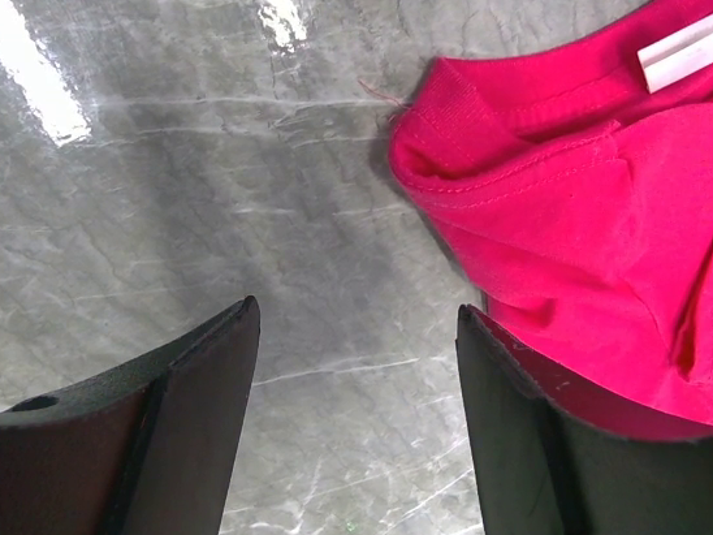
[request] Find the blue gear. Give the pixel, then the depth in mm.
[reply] not found
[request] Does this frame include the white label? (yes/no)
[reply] yes
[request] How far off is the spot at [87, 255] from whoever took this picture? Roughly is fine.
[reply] about 158 millimeters
